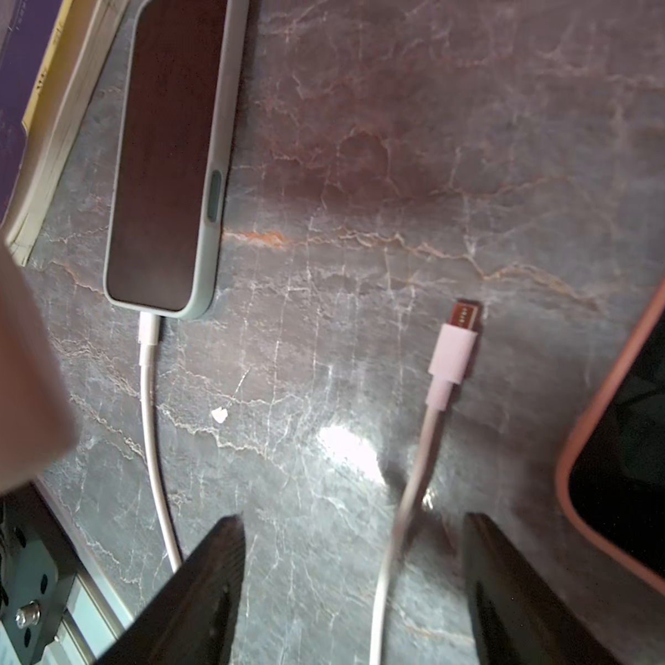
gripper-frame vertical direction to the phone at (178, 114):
up
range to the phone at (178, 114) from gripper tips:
0.189 meters
